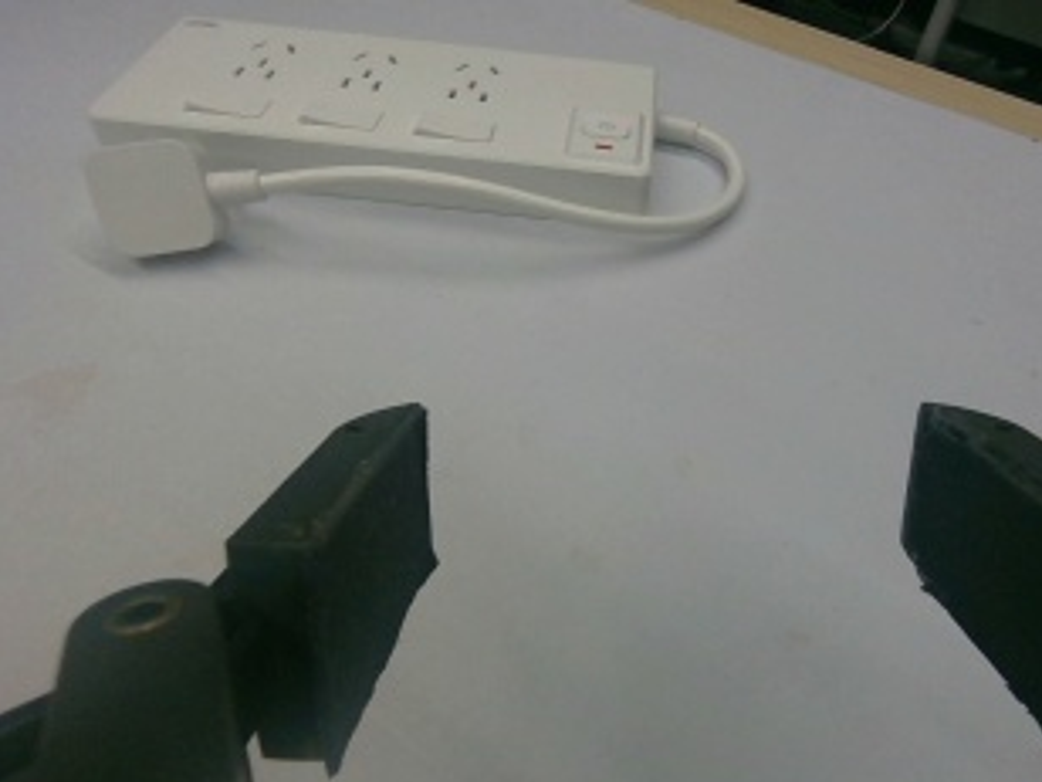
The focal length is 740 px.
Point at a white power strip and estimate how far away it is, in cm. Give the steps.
Position in the image: (377, 116)
Edge pixels: (101, 139), (659, 115)
Span in the image = √((659 - 101)² + (139 - 115)²) = 559 px
Physical span ≈ 21.8 cm
Distance = focal length × physical span / span in the image = 740 × 21.8 / 559 = 28.9 cm
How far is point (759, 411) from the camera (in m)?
0.236
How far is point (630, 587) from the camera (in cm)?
19.4
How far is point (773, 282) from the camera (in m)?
0.277
